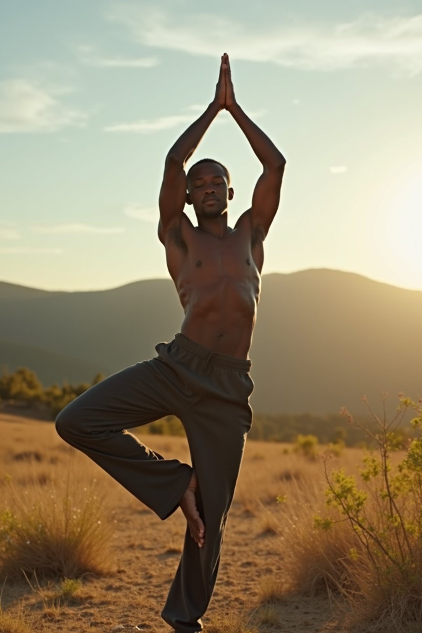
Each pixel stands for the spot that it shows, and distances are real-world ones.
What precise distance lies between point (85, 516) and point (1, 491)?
287 centimetres

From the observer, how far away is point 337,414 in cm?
5847

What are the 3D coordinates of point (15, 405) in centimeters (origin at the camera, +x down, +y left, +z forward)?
(430, 947, 3803)

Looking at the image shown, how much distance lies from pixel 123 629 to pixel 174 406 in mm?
1845

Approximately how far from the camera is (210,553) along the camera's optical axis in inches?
196

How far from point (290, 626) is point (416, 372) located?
230 ft

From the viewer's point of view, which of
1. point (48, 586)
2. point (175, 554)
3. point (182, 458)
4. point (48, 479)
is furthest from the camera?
point (182, 458)

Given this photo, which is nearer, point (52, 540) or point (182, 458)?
point (52, 540)

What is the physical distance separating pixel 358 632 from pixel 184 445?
1748cm

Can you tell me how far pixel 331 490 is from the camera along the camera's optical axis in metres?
5.61

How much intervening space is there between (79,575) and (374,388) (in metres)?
67.6

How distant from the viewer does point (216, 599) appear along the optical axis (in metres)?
6.71

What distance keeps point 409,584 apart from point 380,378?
229 feet

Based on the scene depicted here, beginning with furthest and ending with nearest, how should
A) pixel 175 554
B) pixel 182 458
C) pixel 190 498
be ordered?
1. pixel 182 458
2. pixel 175 554
3. pixel 190 498

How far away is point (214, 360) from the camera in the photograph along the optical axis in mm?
4992

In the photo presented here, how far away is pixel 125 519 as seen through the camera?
1092 centimetres

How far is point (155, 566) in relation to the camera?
317 inches

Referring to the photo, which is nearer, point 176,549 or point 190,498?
point 190,498

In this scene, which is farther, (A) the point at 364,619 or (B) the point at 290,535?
(B) the point at 290,535

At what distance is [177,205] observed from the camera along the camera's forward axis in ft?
17.1

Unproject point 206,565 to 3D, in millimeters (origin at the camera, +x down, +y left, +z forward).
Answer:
(1589, 28, 5008)

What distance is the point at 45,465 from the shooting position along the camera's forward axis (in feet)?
46.2

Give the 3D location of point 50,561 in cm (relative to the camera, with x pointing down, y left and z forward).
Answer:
(224, 147, 718)
